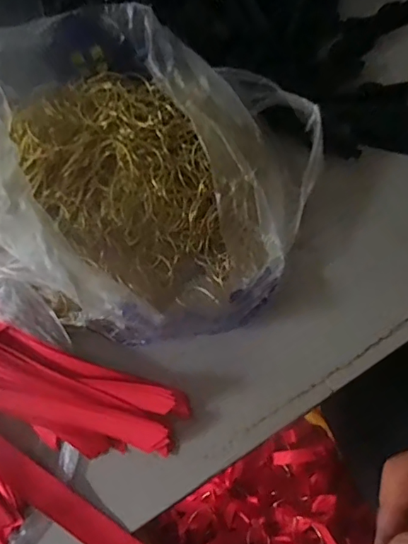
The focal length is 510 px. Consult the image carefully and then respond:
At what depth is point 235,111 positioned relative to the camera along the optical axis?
35.3 centimetres

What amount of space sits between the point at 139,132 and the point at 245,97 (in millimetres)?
82

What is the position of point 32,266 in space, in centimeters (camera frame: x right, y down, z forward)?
(-9.7, -0.2, 29.6)

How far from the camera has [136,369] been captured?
33.5cm

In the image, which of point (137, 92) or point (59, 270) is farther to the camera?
point (137, 92)

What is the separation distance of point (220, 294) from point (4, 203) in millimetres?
146

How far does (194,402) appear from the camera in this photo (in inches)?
12.93

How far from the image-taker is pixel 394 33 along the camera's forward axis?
0.448m

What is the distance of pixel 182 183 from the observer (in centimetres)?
35.0

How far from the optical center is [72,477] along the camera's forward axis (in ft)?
1.014

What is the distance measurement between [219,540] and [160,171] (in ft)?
1.201

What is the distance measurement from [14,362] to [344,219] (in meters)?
0.249

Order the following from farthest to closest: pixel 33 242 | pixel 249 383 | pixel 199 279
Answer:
1. pixel 199 279
2. pixel 249 383
3. pixel 33 242

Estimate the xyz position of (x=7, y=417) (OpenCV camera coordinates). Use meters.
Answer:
(-0.127, 0.094, 0.325)

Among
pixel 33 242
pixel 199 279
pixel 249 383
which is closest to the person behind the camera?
pixel 33 242

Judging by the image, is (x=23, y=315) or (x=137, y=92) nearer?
(x=23, y=315)

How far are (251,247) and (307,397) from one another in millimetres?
108

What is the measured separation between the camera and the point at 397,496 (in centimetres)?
22.4

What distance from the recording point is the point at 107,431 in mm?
315

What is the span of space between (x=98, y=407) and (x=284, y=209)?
0.178 m

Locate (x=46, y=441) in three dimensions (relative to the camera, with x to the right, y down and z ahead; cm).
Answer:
(-10.1, 10.9, 32.0)

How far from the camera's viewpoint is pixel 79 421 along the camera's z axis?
31.5cm

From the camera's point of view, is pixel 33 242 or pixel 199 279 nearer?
pixel 33 242
